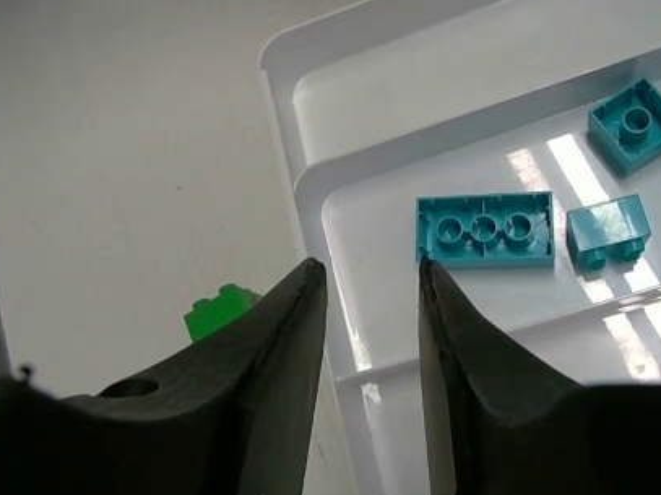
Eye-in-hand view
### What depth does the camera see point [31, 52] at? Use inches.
17.9in

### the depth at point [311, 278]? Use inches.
5.2in

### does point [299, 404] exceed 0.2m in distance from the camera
no

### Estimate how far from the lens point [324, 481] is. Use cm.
31.7cm

